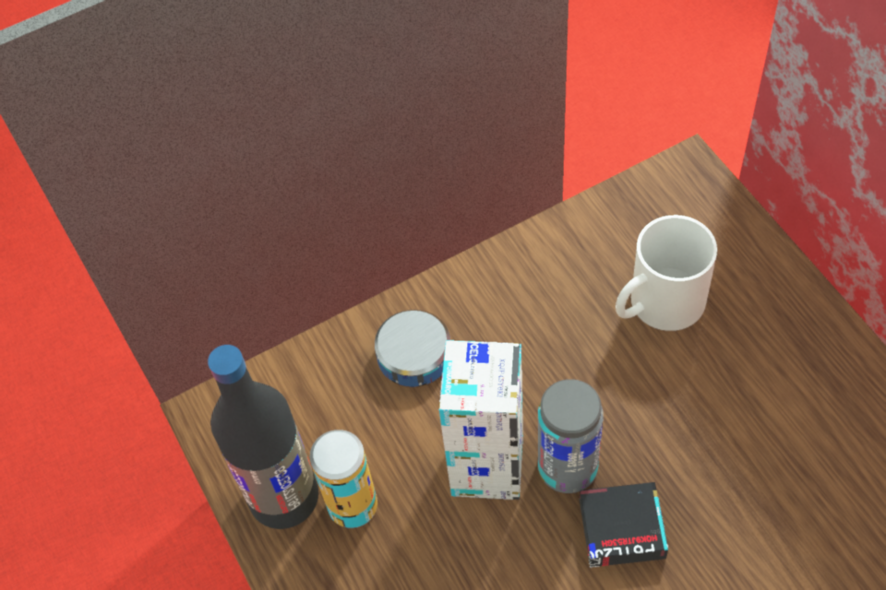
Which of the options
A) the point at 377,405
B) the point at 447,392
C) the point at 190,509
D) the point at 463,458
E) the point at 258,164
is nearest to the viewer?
the point at 447,392

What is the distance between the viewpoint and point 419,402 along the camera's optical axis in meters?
1.409

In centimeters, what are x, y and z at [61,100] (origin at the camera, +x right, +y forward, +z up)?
(-43.5, 144.7, 22.1)

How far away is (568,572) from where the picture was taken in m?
1.296

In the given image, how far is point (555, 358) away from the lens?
1.428m

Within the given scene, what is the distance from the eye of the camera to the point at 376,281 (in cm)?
207.1

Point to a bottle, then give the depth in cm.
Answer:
(261, 443), 117.9 cm

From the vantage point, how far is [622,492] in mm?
1308

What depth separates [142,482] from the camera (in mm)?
2406

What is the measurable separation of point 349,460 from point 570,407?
0.221 metres

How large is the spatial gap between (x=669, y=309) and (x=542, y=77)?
0.598m

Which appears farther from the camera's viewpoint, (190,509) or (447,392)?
(190,509)

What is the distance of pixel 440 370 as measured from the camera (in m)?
1.409

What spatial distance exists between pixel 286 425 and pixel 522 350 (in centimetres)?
34.4

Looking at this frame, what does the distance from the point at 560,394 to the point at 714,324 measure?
0.932ft

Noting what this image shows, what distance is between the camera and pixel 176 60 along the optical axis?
58.65 inches

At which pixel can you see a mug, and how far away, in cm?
[675, 259], 146.0 cm

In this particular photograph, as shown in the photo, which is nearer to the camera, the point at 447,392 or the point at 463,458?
the point at 447,392

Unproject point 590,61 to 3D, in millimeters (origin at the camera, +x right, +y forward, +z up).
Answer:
(335, 2893, 533)
